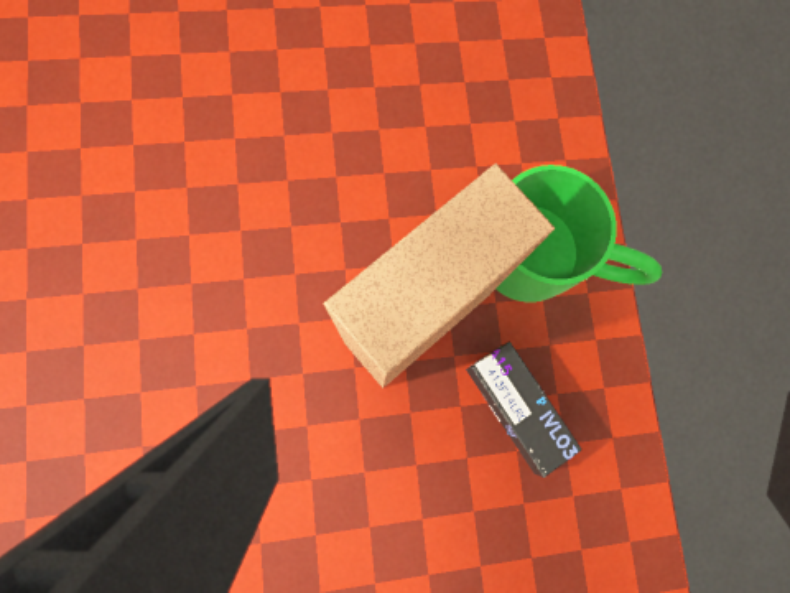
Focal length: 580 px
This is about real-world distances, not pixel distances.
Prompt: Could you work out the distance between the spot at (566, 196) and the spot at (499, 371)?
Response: approximately 118 mm

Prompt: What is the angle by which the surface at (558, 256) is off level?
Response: approximately 0 deg

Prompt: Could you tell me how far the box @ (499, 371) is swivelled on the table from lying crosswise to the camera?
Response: approximately 57 deg

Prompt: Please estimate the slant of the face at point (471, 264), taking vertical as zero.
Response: approximately 90 deg

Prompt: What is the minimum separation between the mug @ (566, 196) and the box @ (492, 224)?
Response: approximately 6 mm

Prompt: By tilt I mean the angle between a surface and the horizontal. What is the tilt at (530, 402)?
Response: approximately 0 deg

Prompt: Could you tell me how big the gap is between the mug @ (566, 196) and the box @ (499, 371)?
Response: approximately 31 mm

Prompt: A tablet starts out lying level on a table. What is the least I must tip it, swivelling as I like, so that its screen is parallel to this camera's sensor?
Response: approximately 11 deg

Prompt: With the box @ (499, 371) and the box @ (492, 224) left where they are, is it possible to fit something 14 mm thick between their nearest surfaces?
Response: yep

